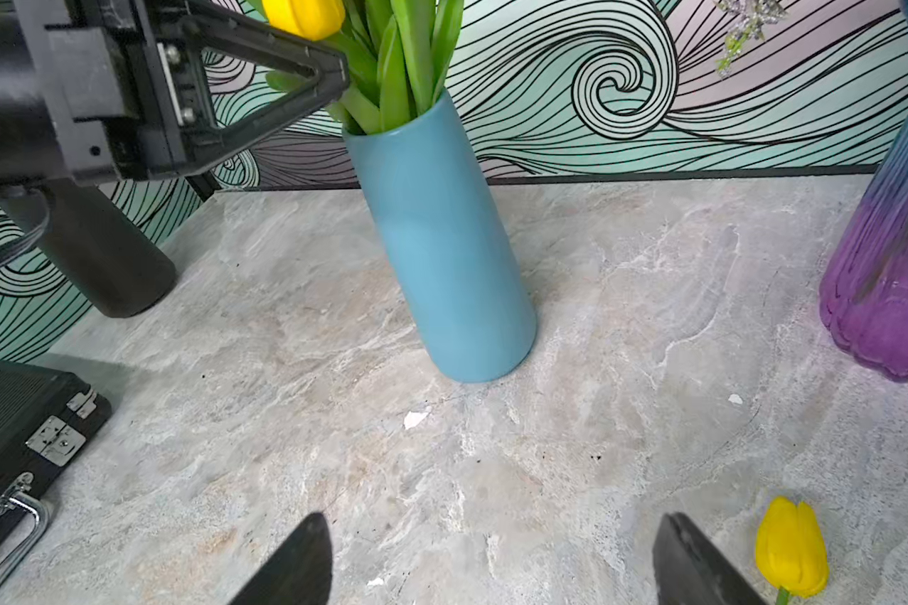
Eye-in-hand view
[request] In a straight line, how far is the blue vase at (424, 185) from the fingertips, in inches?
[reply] About 8.8 inches.
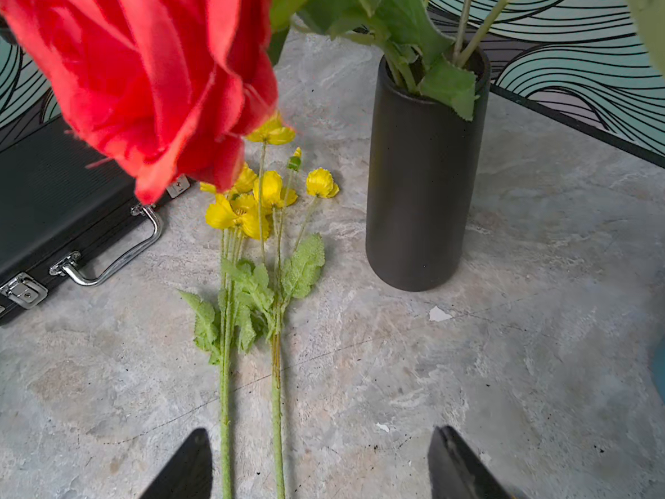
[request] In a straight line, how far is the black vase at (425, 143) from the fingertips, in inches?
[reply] About 8.2 inches.
